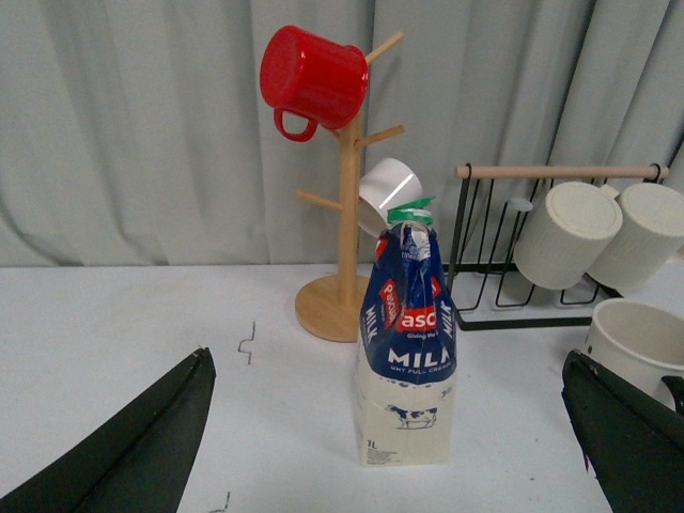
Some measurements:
Q1. Is the milk still farther away than 30 centimeters along the line the tool tip is pointing?
a: No b: Yes
A1. a

Q2. The gripper needs to line up with the milk; what side-to-side move does that take?
a: right 3.2 centimeters b: left 3.2 centimeters
A2. a

